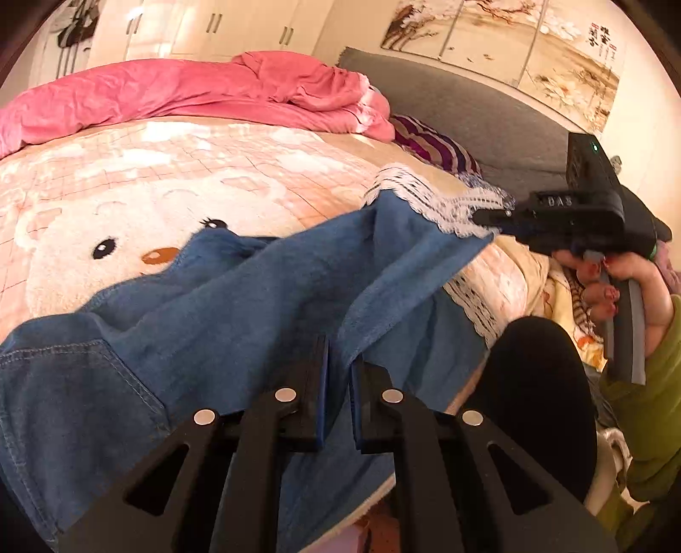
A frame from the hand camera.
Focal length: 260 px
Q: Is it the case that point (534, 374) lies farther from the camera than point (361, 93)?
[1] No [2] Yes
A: [1] No
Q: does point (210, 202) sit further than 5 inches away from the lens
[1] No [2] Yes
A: [2] Yes
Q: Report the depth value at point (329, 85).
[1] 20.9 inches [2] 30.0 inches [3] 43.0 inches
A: [2] 30.0 inches
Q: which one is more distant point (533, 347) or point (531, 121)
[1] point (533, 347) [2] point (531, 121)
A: [2] point (531, 121)
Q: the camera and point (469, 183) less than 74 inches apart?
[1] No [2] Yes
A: [2] Yes
